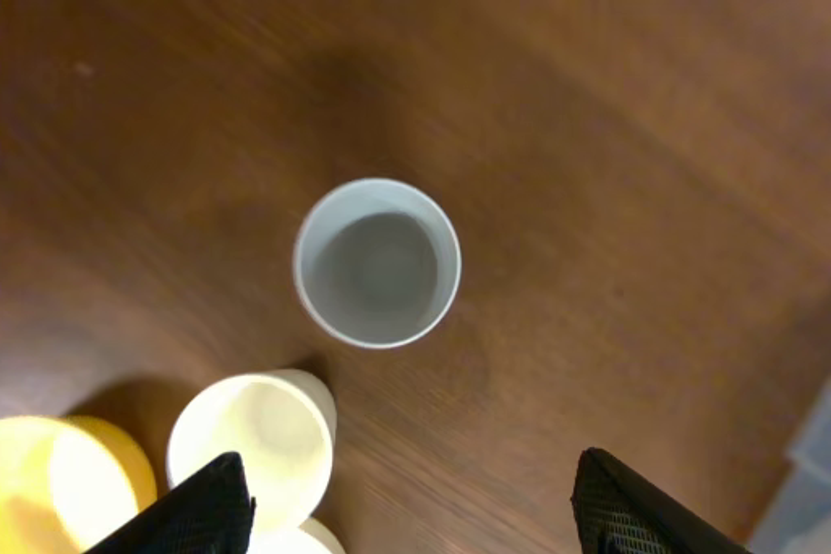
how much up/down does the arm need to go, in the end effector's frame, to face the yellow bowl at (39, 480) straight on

Down by 17.8 cm.

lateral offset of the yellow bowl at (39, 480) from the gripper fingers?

Left by 23.8 cm.

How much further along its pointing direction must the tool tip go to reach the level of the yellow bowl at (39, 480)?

17.2 cm.

